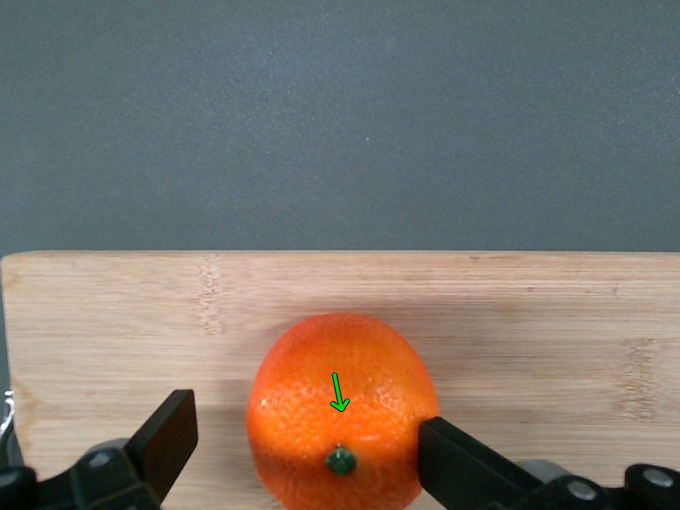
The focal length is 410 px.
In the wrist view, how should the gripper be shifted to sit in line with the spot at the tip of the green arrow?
1.0 cm right / 1.9 cm up
